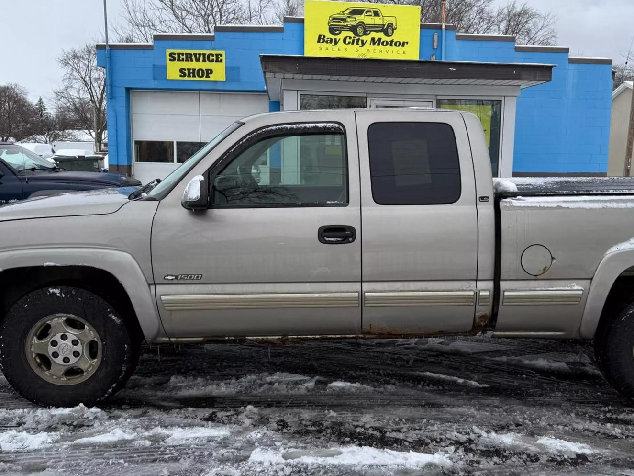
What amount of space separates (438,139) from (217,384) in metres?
2.34

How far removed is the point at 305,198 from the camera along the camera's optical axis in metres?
4.07

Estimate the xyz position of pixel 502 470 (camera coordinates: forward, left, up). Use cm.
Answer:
(332, -99, -124)

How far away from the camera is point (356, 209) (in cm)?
398

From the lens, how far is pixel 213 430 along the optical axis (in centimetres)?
391

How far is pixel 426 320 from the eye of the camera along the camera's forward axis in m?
4.06

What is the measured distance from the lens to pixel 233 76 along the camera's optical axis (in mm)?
18851

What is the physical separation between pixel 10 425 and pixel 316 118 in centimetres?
268

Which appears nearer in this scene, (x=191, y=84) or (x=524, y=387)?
(x=524, y=387)

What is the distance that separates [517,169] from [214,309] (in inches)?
635

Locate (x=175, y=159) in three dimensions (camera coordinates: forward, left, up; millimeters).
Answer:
(19703, 4230, 2356)

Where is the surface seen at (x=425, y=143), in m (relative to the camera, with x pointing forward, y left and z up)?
(4.09, -0.70, 0.61)

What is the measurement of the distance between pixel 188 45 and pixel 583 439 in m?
17.4

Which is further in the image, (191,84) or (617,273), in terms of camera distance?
(191,84)

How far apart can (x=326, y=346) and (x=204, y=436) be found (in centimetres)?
191

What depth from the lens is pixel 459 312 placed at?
402 cm

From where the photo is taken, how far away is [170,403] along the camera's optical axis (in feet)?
14.4

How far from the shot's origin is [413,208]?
398 cm

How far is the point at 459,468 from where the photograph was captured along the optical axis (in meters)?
3.35

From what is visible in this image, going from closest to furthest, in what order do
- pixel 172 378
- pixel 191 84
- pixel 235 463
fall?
pixel 235 463
pixel 172 378
pixel 191 84

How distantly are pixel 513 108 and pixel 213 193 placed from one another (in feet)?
36.7

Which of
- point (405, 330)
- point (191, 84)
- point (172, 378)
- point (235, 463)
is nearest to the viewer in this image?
point (235, 463)

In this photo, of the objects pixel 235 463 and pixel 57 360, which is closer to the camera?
pixel 235 463
